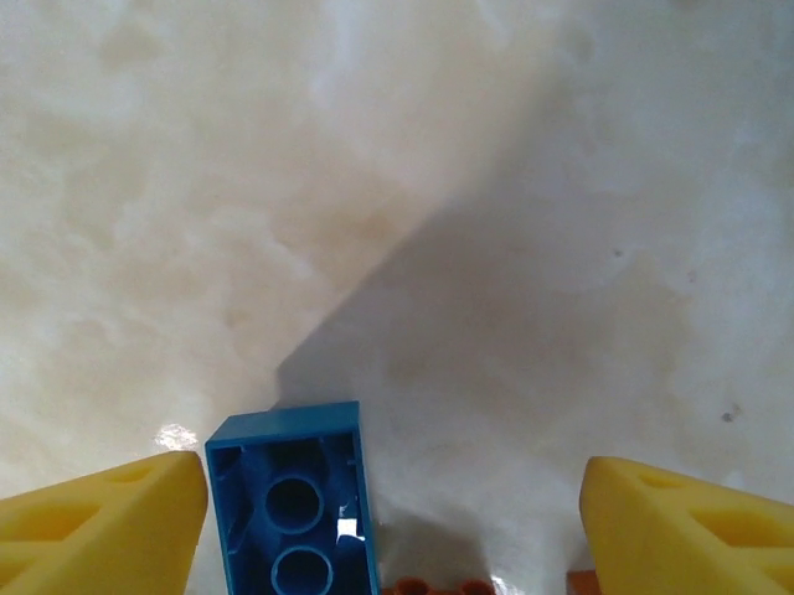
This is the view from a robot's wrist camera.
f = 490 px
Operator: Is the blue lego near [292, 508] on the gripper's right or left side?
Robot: left
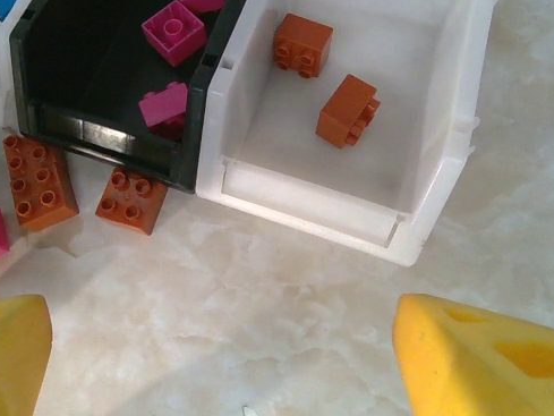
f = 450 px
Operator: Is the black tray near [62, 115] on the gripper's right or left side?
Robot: left
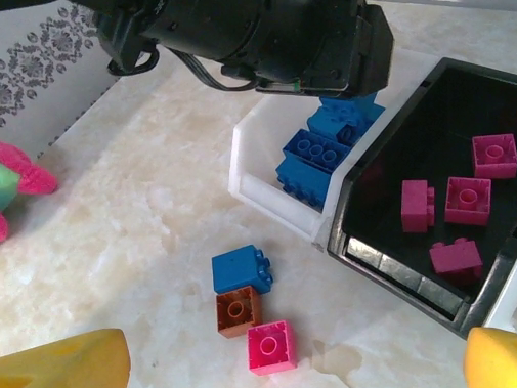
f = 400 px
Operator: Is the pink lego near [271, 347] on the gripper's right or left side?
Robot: left
